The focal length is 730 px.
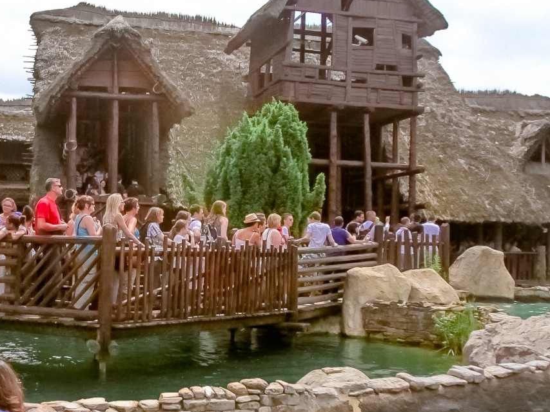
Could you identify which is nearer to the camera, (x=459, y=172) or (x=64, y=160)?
(x=64, y=160)

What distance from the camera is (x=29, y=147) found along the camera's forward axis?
88.4ft

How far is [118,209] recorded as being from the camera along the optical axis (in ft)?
34.6

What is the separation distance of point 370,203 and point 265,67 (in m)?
5.97

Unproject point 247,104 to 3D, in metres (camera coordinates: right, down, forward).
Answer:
(-1.11, -3.63, 26.17)

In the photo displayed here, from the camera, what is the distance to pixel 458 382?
8.65 m

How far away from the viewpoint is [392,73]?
2418 centimetres

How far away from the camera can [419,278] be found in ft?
50.9

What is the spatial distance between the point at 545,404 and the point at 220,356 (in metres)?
5.13

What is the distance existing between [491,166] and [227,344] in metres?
17.2

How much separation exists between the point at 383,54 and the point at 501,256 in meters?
7.64

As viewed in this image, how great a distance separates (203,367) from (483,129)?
21.6m

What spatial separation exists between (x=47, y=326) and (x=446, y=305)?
8123 millimetres

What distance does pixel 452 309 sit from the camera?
48.2 ft

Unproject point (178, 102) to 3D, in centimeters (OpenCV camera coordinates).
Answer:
(-276, -289, 2018)

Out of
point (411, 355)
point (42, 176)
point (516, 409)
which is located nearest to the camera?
point (516, 409)

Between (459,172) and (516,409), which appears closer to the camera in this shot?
(516,409)

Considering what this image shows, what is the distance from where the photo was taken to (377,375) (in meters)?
11.2

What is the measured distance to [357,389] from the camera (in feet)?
27.0

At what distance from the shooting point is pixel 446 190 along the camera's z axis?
86.0 ft

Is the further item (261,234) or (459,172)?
(459,172)

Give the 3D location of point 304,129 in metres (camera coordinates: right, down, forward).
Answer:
(0.67, -2.02, 19.44)

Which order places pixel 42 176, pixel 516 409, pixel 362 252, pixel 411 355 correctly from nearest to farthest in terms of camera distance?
1. pixel 516 409
2. pixel 411 355
3. pixel 362 252
4. pixel 42 176
